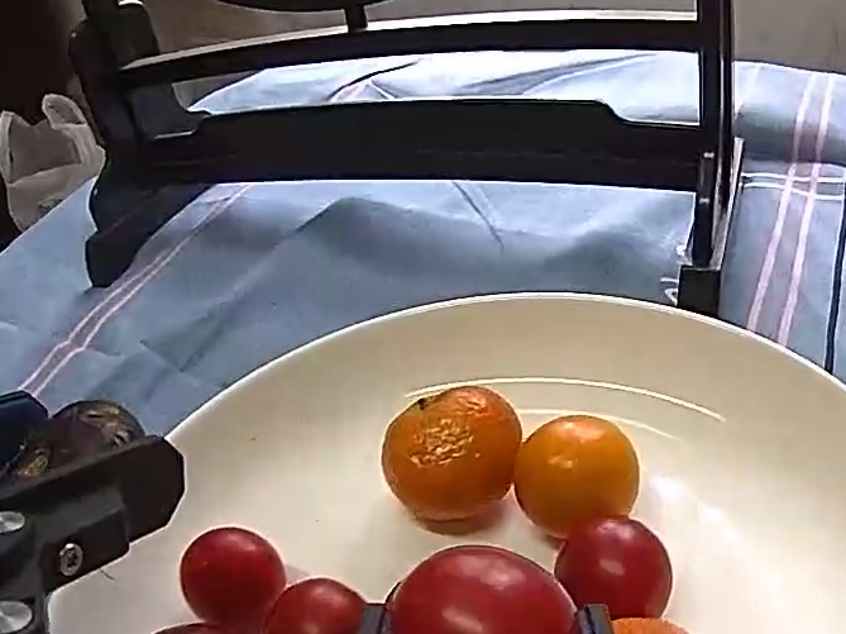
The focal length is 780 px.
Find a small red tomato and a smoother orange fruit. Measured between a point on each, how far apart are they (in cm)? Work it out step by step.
Small red tomato: at (615, 568), depth ≈ 18.9 cm
Smoother orange fruit: at (577, 475), depth ≈ 21.0 cm
Offset across the image ≈ 2.3 cm
Depth offset = 21.0 - 18.9 = 2.1 cm
Straight-line distance = √(offset across the image² + depth offset²) = √(2.3² + 2.1²) = 3.1 cm
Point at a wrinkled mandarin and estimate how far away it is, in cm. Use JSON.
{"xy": [452, 452], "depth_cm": 22.0}
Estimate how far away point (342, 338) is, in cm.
27.1
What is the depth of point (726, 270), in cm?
33.2
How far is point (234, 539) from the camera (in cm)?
21.2
